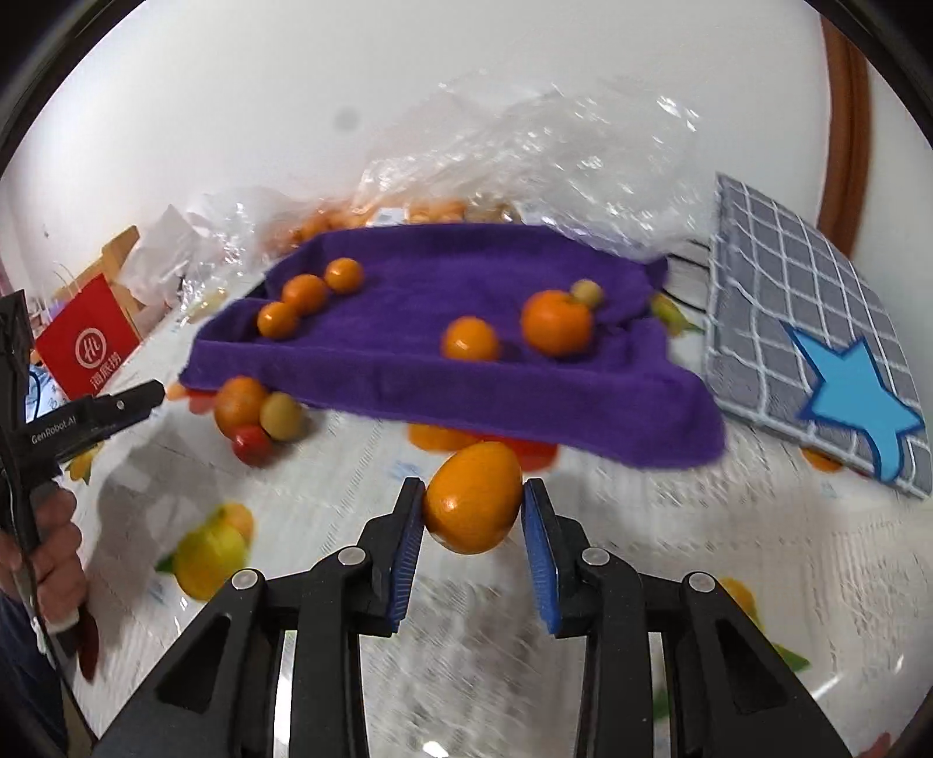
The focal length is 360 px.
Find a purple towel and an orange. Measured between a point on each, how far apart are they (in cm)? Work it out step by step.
Purple towel: pixel (442, 373), depth ≈ 17.6 cm
Orange: pixel (474, 496), depth ≈ 10.5 cm
Gap across the image ≈ 4.4 cm
Depth gap = 17.6 - 10.5 = 7.1 cm
Distance = √(gap across the image² + depth gap²) = √(4.4² + 7.1²) = 8.4 cm
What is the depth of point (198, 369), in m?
0.231
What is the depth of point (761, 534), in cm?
12.5
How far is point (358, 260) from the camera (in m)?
0.346
